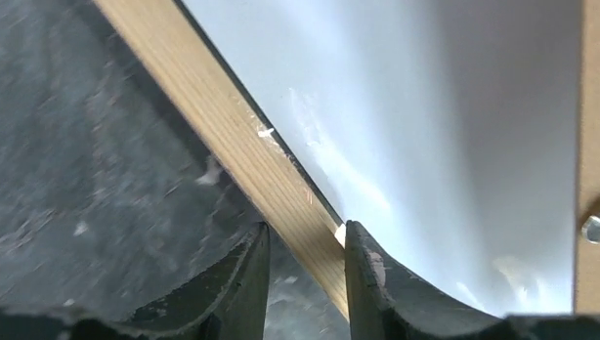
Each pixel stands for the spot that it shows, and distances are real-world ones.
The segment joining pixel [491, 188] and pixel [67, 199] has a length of 15.8 centimeters.
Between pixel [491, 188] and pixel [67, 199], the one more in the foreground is pixel [67, 199].
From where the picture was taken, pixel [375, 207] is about 16.5 centimeters away.
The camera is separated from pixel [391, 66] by 15.7 centimeters.
